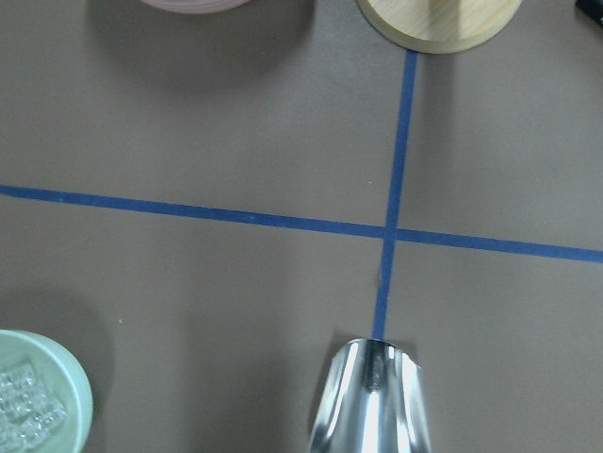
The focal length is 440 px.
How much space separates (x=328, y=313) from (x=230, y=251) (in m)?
0.10

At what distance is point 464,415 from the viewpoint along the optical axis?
36.1cm

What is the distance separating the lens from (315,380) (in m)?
0.37

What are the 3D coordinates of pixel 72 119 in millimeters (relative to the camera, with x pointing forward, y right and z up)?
(387, -205, 94)

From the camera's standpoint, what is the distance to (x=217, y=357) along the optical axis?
1.221 ft

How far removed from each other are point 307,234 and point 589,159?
0.806ft

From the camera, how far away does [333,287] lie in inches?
14.58

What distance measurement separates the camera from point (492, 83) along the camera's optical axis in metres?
0.37

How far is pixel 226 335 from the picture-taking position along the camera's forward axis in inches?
14.67

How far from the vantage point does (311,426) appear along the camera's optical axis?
36.6 centimetres

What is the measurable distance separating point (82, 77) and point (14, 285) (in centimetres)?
19.3

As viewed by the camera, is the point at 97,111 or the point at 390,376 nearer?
the point at 390,376

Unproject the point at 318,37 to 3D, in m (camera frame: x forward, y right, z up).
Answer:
(0.381, 0.014, 0.164)

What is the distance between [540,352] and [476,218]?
122mm

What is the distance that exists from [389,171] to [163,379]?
0.864 feet

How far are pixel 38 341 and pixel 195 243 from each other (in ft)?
0.50

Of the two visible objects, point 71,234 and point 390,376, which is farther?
point 71,234

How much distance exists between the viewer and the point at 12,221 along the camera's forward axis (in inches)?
15.18

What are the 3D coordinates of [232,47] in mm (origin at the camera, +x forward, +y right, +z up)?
(384, -62, 156)

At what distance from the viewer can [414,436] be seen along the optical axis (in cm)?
34.3

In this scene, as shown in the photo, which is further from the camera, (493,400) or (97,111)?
(97,111)
